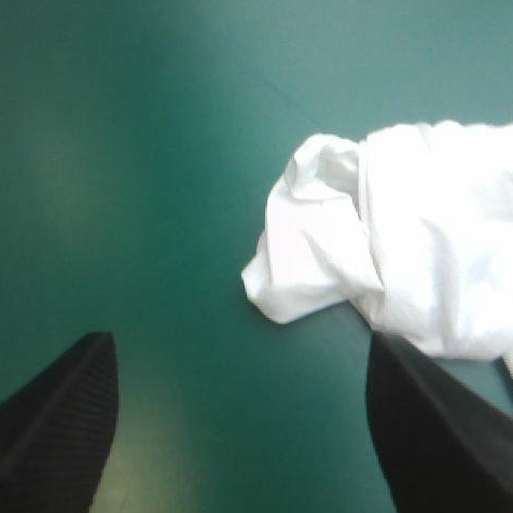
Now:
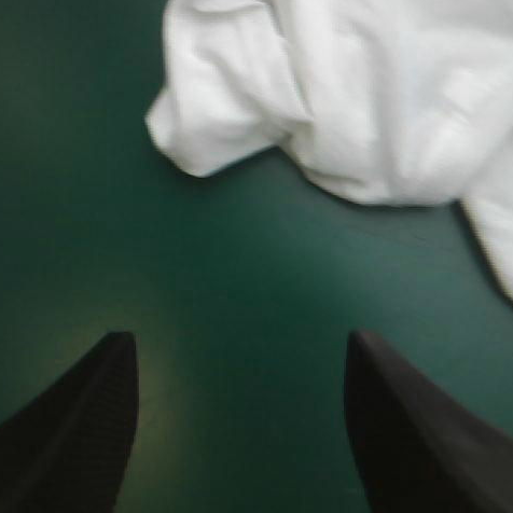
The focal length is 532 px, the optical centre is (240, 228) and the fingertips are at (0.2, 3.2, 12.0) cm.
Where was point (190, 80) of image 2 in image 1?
[282, 249]
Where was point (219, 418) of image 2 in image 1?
out of view
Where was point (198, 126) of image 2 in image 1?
[286, 285]
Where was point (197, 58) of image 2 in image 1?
[290, 233]
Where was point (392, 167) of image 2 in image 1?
[449, 329]
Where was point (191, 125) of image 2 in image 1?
[279, 283]
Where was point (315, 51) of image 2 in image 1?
[387, 236]
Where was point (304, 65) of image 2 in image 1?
[378, 245]
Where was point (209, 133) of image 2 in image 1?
[294, 290]
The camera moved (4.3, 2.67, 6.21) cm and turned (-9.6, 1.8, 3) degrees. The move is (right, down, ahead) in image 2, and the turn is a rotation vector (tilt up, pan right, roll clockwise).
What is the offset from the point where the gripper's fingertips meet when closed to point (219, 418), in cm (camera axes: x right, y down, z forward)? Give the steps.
Same point in image 1: out of view, so can't triangulate
Depth ≈ 29.2 cm
Right of the camera = (x − centre x) × depth / focal length = (219 − 240) × 29.2 / 532 = -1.2 cm
Down from the camera = (y − centre y) × depth / focal length = (418 − 228) × 29.2 / 532 = 10.4 cm
Offset = (right, down, depth) − fingertips = (-1.2, 10.4, 29.2) − (0.2, 3.2, 12.0) = (-1.4, 7.2, 17.2) cm
Is that point where the fingertips would close? no
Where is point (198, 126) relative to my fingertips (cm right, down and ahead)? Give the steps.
Same point in image 1: (286, 285)
Lens distortion: small
With the camera's turn undone = (286, 285) rotated by (9.6, -1.8, -3) degrees = (270, 194)
Parallax in x = 270 − 198 = 72 px
Pixels from centre = 270 − 240 = 30 px
Depth = (focal length × move right − pixels from centre × move ahead) / parallax = (532 × 4.3 − 30 × 6.21) / 72 = (2287.6 − 186.3) / 72 = 2101.3 / 72 = 29.2 cm
Right of the camera = (x − centre x) × depth / focal length = (198 − 240) × 29.2 / 532 = -2.3 cm
Down from the camera = (y − centre y) × depth / focal length = (126 − 228) × 29.2 / 532 = -5.6 cm
Offset = (right, down, depth) − fingertips = (-2.3, -5.6, 29.2) − (0.2, 3.2, 12.0) = (-2.5, -8.8, 17.2) cm
Is that point where the fingertips would close? no
